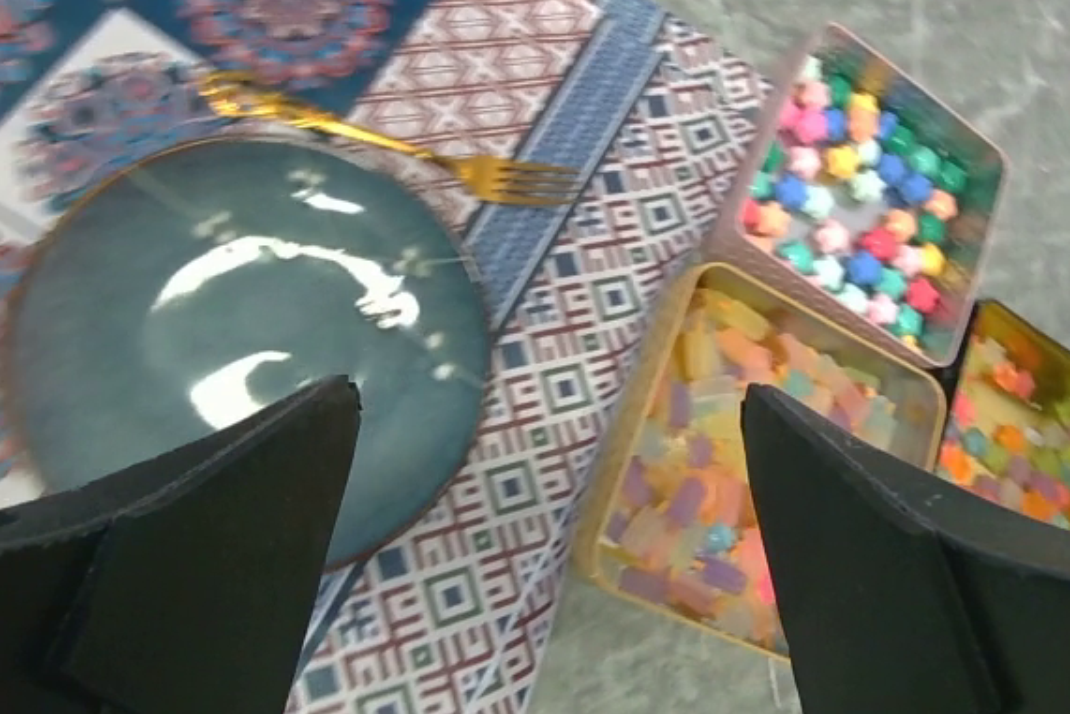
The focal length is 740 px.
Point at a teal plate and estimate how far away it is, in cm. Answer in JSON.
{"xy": [237, 268], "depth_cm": 35.7}
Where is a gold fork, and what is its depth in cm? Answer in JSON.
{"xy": [508, 182], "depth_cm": 41.9}
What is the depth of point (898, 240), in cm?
50.0
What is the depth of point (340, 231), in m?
0.373
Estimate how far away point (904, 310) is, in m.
0.486
